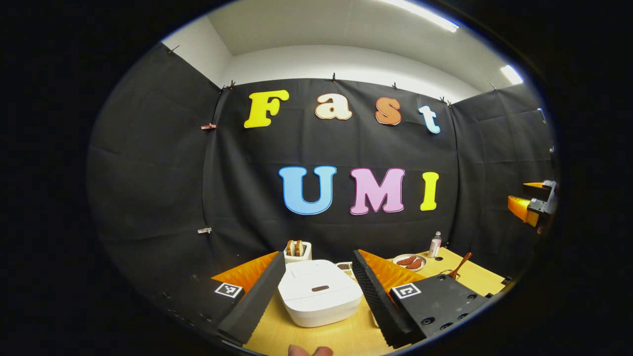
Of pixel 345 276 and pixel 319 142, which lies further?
pixel 319 142

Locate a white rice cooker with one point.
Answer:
(318, 291)

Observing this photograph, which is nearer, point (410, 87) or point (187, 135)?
point (187, 135)

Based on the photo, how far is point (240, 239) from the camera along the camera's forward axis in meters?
0.879

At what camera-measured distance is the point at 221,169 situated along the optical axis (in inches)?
34.94

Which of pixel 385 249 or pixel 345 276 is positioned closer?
pixel 345 276

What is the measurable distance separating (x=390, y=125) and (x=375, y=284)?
3.571 ft

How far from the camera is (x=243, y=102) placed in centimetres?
90.3

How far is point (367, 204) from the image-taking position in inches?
35.59

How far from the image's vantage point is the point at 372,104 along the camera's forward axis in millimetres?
914

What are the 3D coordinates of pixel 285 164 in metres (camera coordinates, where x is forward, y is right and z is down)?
(0.903, -0.179, -0.109)

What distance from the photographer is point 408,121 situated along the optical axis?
3.014 ft

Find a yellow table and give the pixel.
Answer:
[346,336]

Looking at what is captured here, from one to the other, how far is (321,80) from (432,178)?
1132 millimetres

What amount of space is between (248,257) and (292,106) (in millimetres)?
1170

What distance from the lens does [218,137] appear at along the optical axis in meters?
0.886

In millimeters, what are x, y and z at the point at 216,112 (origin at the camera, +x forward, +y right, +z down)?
(885, -727, -561)

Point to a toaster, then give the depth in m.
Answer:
(298, 251), 0.674 m

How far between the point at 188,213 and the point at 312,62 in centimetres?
149.5

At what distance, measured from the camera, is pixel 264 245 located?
88.5cm
